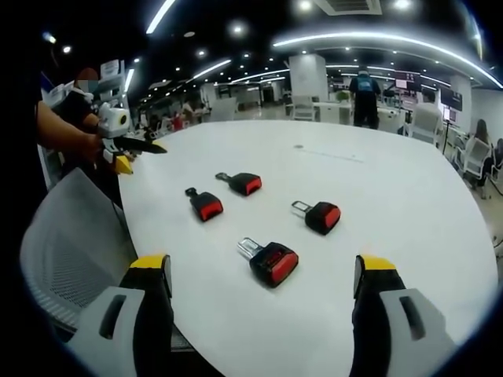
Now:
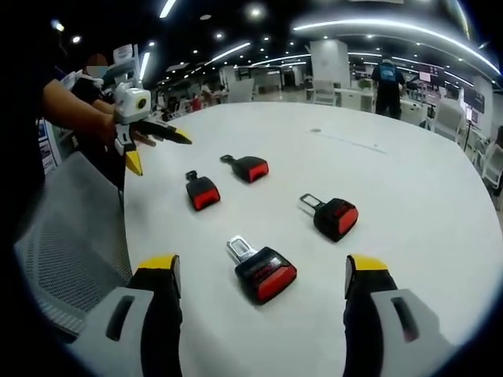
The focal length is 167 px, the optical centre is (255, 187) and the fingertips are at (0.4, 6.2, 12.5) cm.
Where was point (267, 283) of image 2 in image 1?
[278, 267]
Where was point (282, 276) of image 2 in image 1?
[289, 260]
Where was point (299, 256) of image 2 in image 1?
[297, 248]
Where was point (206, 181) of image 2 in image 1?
[208, 196]
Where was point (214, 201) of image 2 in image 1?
[218, 212]
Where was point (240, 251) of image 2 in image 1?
[250, 248]
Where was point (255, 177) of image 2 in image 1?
[250, 190]
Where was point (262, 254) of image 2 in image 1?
[270, 248]
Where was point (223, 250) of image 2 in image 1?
[234, 250]
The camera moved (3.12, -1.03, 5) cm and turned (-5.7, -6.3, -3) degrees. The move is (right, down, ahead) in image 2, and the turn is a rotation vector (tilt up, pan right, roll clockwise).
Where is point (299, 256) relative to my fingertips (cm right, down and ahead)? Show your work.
Match in image 1: (297, 248)
Lens distortion: small
Corrected for the turn = (297, 248) rotated by (5.7, 6.3, 3) degrees = (313, 234)
Shift in y = 234 − 256 = -22 px
Pixels from centre = 234 − 187 = 47 px
Depth = (focal length × move down − pixels from centre × move ahead) / shift = (167 × (-1.03) − 47 × 5) / (-22) = (-172.01 − 235) / (-22) = -407.01 / (-22) = 18.5 cm
Right of the camera ≈ 5.2 cm
Down from the camera ≈ 8.4 cm
Offset = (right, down, depth) − fingertips = (5.2, 8.4, 18.5) − (0.4, 6.2, 12.5) = (4.8, 2.2, 6.0) cm
Between the fingers? no
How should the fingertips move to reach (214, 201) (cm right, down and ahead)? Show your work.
Match in image 1: (218, 212)
Lens distortion: small
Corrected for the turn = (218, 212) rotated by (5.7, 6.3, 3) degrees = (236, 193)
Shift in x = 236 − 214 = 22 px
Pixels from centre = 236 − 255 = -19 px
Depth = (focal length × move right − pixels from centre × move ahead) / shift = (167 × 3.12 − (-19) × 5) / 22 = (521.04 − (-95)) / 22 = 616.04 / 22 = 28.0 cm
Right of the camera ≈ -7.0 cm
Down from the camera ≈ 2.5 cm
Offset = (right, down, depth) − fingertips = (-7.0, 2.5, 28.0) − (0.4, 6.2, 12.5) = (-7.4, -3.7, 15.5) cm
Between the fingers? no
